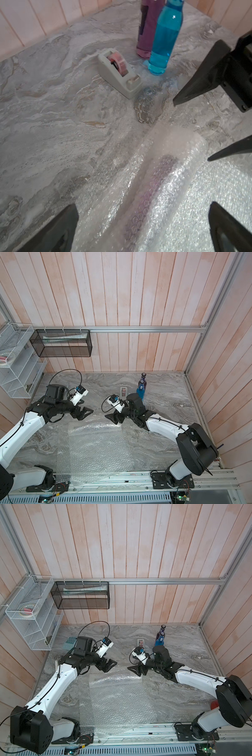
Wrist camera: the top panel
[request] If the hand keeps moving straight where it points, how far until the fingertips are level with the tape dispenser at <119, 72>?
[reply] I'd say 0.286 meters.
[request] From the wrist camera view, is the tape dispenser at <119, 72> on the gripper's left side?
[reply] Yes.
